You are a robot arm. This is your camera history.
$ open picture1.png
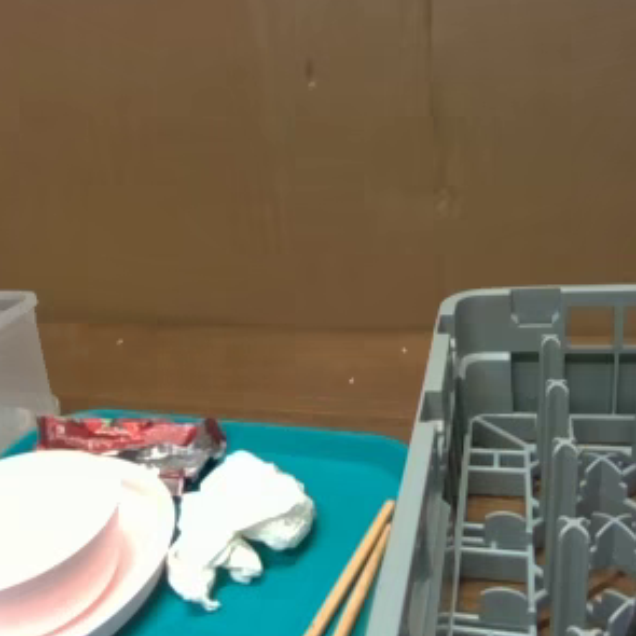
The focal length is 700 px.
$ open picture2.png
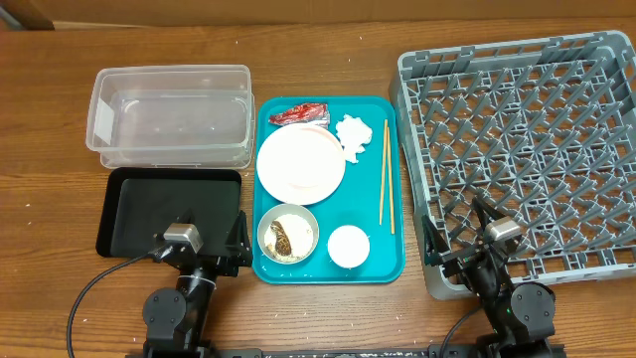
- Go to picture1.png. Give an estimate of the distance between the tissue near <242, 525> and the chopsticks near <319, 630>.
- approximately 6.7 centimetres
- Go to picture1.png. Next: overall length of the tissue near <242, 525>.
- approximately 8.5 centimetres
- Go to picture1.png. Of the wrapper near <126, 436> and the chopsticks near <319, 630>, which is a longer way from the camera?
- the wrapper
